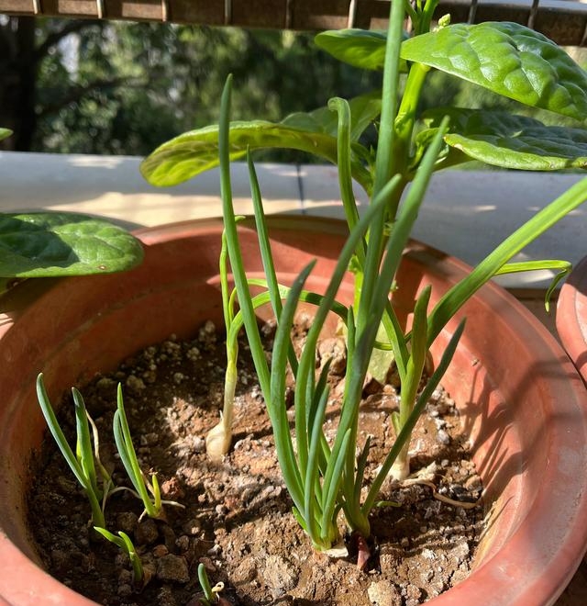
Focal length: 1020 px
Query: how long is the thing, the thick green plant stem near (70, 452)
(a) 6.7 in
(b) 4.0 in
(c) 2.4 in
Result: c
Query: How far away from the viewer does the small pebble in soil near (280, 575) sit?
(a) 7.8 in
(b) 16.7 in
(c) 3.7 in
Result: b
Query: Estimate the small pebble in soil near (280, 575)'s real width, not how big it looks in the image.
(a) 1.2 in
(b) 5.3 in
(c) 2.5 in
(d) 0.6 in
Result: d
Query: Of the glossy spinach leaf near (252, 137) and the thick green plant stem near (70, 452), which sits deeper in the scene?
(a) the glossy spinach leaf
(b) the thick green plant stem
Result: a
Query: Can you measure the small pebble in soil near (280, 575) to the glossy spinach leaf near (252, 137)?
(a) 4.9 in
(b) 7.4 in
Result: b
